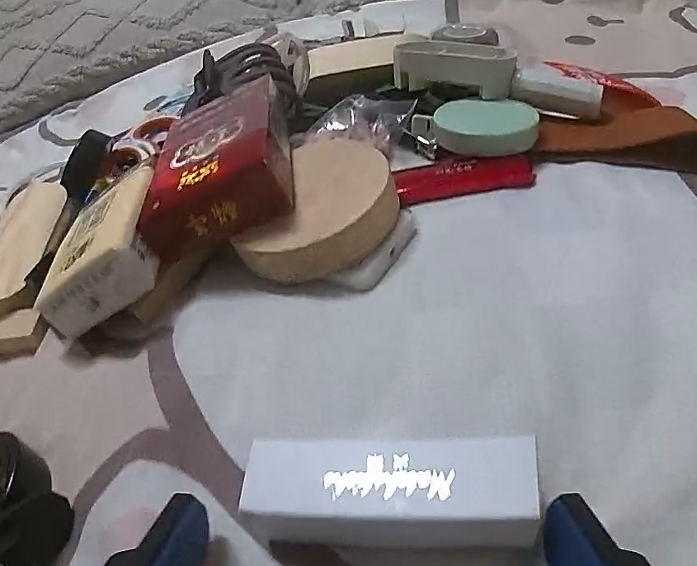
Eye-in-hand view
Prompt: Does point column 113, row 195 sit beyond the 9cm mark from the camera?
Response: yes

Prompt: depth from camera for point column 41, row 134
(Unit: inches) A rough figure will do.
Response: Depth: 19in.

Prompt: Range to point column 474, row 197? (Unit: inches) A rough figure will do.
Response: 8in, roughly.

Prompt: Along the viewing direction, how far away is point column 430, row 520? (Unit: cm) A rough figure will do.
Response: 9cm or so.

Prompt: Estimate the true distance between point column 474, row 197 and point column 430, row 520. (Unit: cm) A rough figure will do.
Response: 15cm

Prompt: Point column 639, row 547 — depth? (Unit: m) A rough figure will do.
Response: Approximately 0.09m.

